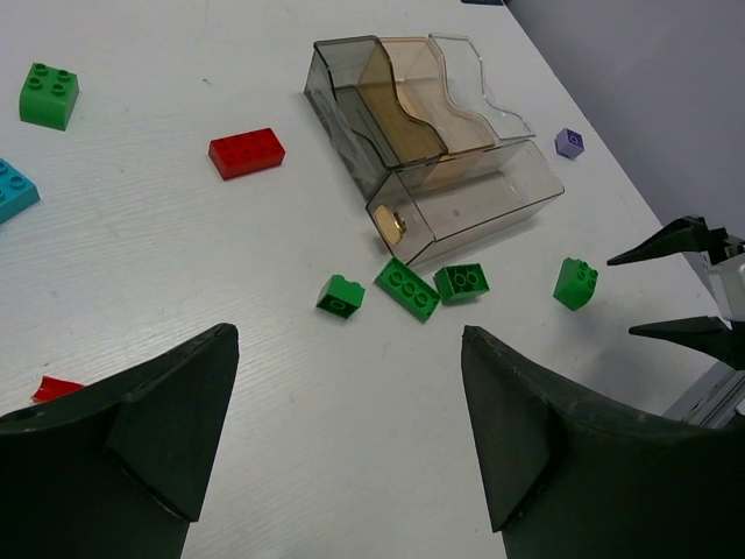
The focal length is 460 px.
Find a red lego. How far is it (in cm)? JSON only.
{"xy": [249, 151], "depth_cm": 42.3}
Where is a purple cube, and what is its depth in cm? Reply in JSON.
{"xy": [570, 146], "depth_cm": 65.4}
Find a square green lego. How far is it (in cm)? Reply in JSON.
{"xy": [340, 297], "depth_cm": 38.7}
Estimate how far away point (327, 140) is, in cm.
49.6
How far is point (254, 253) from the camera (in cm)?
40.6
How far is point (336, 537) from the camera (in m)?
0.338
